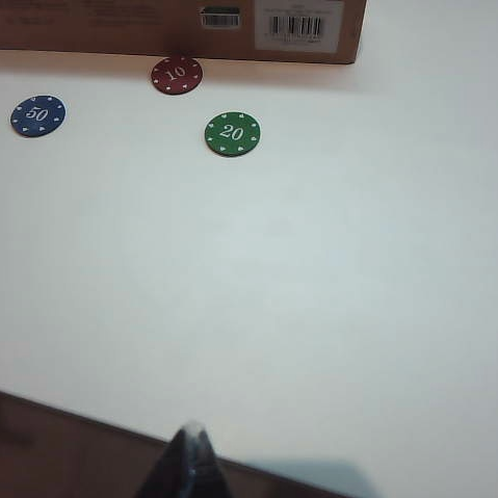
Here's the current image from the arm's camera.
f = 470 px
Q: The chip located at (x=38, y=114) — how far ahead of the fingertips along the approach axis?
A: 278mm from the fingertips.
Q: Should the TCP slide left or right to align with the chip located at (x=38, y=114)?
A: The answer is left.
